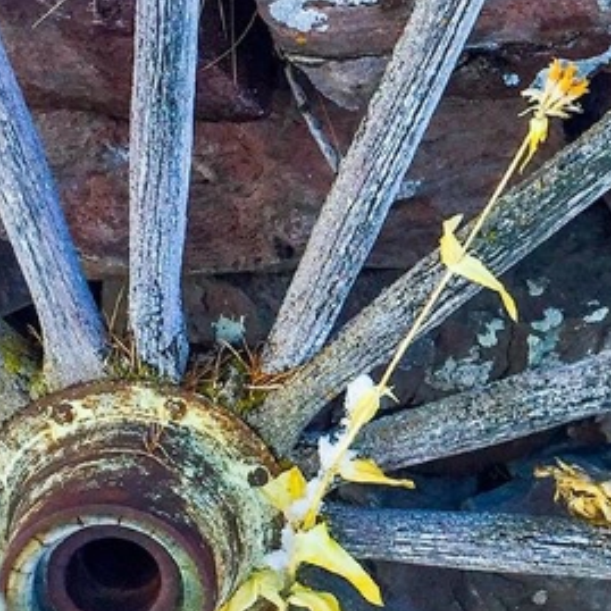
### Kindly provide the distance between point (348, 51) and the axle hole seen at (112, 580).
about 1.1 feet

### How far away does point (530, 607) sit from the point where this was shot?
about 5.2 feet

### How far is the axle hole seen at (112, 580) from me, looking through this camera?
about 4.3 feet

### What's the straight distance from point (110, 3) over to point (530, 607)?
about 1.8 feet

### Point (348, 51) is how far from the camera?
about 4.3 feet

### How far away from the viewer does point (548, 201) sit?
about 4.2 feet

### If I'm looking through this camera, how far away is point (110, 3)?
about 4.3 feet

